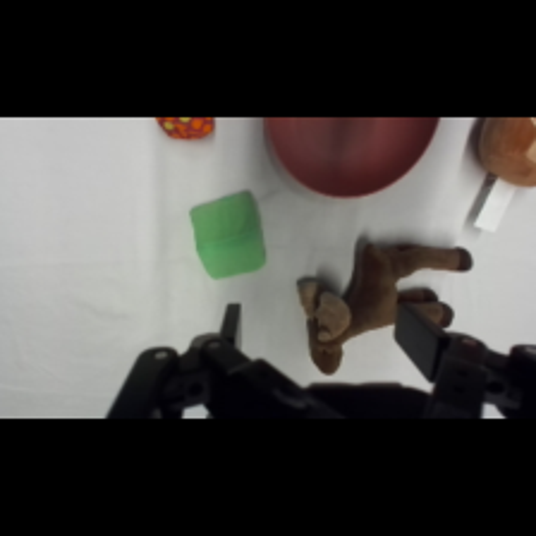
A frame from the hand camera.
Query: If one arm comes in from the left edge of the photo and another from the right, which arm is farther from the brown plush animal, right or left?
Result: Left
Query: If this photo were flipped horizontally, left to right, would the green block at (228, 235) be on the left or right side of the brown plush animal?
Result: Right
Query: Where, right or left, would the tan-orange round toy be in a left-right mirrored copy of the picture?
Result: Left
Query: To drop the tan-orange round toy out of the shot soonest, which way should the camera pan, left or right?
Result: Left
Query: A graduated filter darkens the photo progressively toward its bottom edge. Which of the tan-orange round toy or the green block at (228, 235) gets darkened more?
Result: The green block
